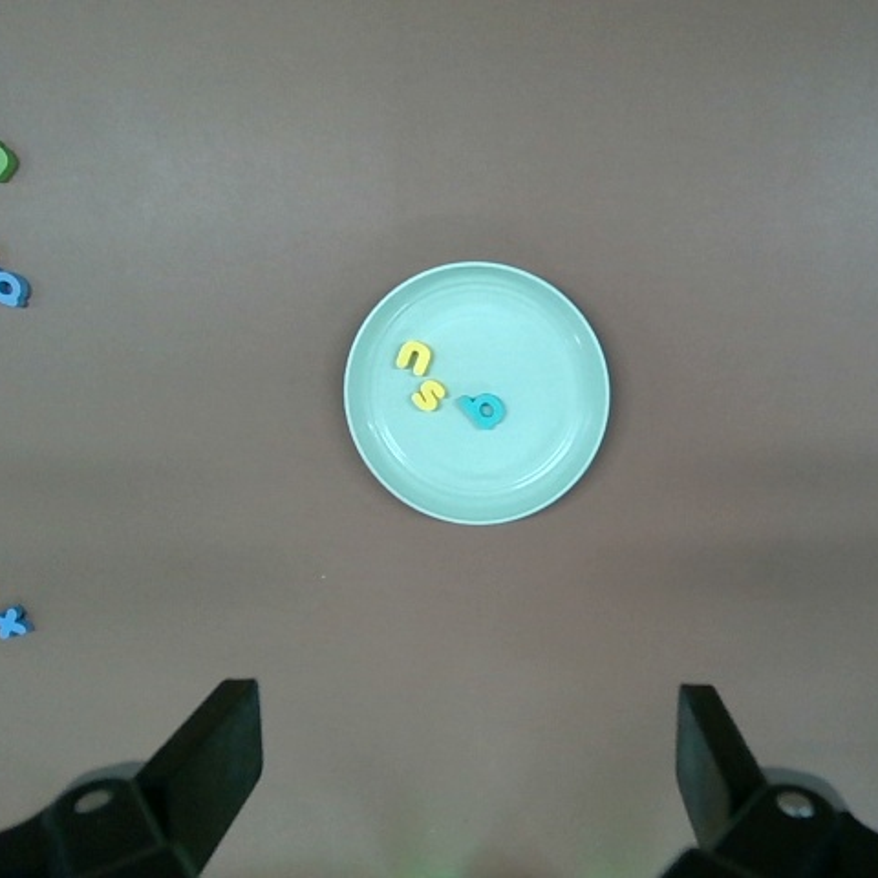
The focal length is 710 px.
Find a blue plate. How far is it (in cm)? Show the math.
Position in the image: (503, 337)
Edge pixels: (383, 300), (569, 486)
Size in the image = sqrt((569 - 383)**2 + (486 - 300)**2) = 263 px
Physical size ~ 19.8 cm
Distance from the camera = focal length * physical size / size in the image = 710 * 19.8 / 263 = 53.5 cm
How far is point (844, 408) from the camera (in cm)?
55.3
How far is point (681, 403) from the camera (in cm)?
55.4
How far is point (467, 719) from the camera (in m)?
0.614
